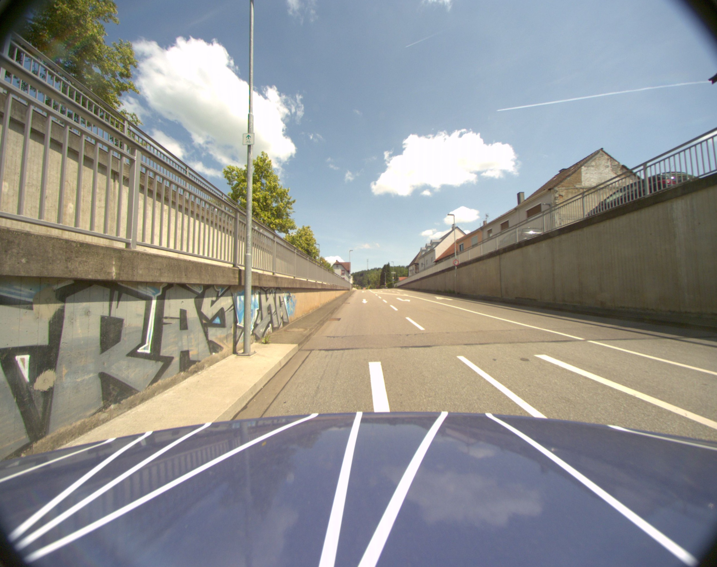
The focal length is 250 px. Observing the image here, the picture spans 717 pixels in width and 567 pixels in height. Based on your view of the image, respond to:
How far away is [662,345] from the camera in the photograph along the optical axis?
5.79 m

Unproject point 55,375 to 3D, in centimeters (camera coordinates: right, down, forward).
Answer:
(-264, 77, 218)

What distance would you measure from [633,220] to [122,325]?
47.5 feet

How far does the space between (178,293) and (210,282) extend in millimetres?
743

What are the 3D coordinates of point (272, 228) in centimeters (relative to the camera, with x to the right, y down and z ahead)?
(-709, -471, 2050)

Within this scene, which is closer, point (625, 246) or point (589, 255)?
point (625, 246)

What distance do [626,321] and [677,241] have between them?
2826 millimetres

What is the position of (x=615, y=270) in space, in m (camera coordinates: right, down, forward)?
(10.06, -0.64, 9.92)

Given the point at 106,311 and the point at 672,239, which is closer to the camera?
the point at 106,311

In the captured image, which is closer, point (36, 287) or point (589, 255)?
point (36, 287)

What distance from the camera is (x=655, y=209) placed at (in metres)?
8.53

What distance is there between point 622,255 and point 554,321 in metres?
3.70

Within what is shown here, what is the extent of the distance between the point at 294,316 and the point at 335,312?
184 inches

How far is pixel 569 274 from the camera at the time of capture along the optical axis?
39.8 feet

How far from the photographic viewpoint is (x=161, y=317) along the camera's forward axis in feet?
11.0

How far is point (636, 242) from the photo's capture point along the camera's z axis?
29.9 feet

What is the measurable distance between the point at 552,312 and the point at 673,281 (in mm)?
3906

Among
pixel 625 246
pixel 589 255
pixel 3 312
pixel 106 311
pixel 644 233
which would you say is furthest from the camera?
pixel 589 255

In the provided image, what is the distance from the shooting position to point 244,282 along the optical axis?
4.95 m

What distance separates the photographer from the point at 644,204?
344 inches

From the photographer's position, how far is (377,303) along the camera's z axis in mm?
19746

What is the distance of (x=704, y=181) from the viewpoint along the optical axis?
7216 millimetres

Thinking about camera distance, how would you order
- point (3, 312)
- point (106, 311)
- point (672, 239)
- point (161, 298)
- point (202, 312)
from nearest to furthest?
point (3, 312), point (106, 311), point (161, 298), point (202, 312), point (672, 239)
